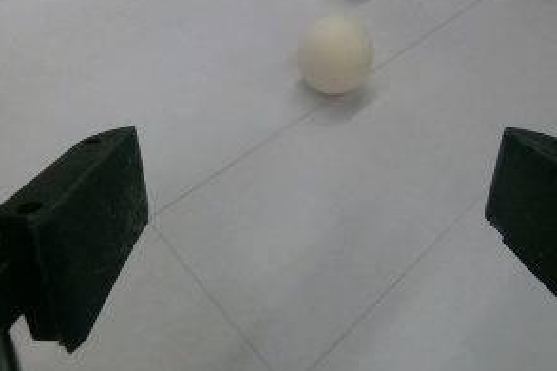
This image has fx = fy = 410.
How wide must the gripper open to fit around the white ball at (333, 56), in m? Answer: 0.038 meters
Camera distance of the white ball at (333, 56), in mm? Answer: 203 millimeters
